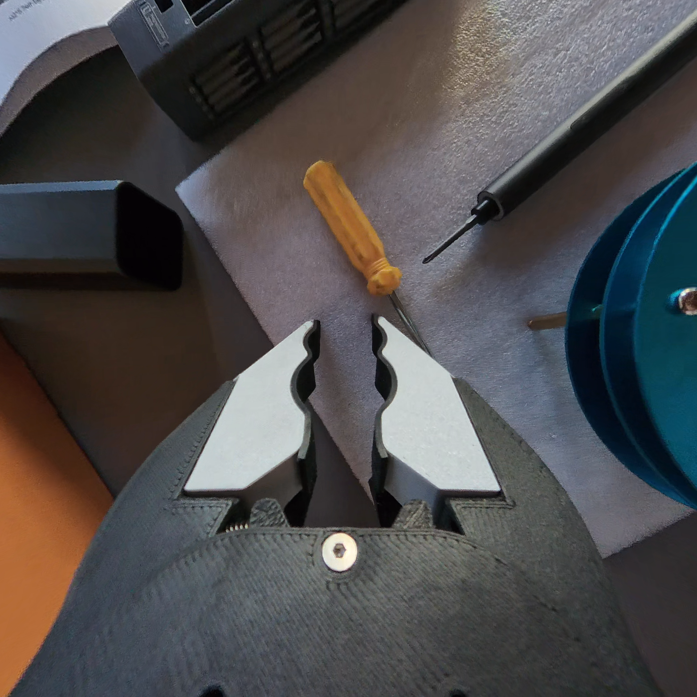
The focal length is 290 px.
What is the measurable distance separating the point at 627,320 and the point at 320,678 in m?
0.110

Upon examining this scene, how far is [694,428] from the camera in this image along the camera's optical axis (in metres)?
0.081

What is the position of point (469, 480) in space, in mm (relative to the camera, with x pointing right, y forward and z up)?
(27, 65, -29)

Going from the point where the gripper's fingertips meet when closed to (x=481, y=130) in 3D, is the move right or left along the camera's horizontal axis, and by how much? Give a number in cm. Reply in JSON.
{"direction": "right", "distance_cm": 6.7}

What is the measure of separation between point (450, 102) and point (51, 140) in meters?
0.231

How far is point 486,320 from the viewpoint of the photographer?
0.483 ft

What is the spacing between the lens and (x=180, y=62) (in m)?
0.128

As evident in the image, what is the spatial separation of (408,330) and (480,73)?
132 mm

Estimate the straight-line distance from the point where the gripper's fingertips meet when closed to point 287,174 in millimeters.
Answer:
86

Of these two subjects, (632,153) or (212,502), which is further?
(632,153)

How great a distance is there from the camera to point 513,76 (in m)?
0.144

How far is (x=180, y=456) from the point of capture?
71 mm

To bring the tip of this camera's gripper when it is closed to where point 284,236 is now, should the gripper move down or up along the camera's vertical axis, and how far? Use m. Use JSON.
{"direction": "up", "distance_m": 0.046}

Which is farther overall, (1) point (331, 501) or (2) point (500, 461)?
(1) point (331, 501)

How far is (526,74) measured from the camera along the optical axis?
143 mm

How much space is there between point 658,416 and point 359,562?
93 millimetres

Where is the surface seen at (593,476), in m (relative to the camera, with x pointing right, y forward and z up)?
(0.120, 0.143, -0.063)

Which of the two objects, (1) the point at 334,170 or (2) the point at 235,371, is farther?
(2) the point at 235,371

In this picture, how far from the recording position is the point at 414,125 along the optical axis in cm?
14.9

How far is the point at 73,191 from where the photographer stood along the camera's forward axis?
128 millimetres

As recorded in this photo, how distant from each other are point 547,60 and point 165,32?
6.91 inches

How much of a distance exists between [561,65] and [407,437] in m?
0.193

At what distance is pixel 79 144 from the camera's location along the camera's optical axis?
0.568ft

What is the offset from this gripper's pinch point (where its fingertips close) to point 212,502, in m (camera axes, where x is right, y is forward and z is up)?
(-0.028, -0.091, -0.047)

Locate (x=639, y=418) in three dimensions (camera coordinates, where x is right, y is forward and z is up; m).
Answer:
(0.087, 0.088, -0.021)
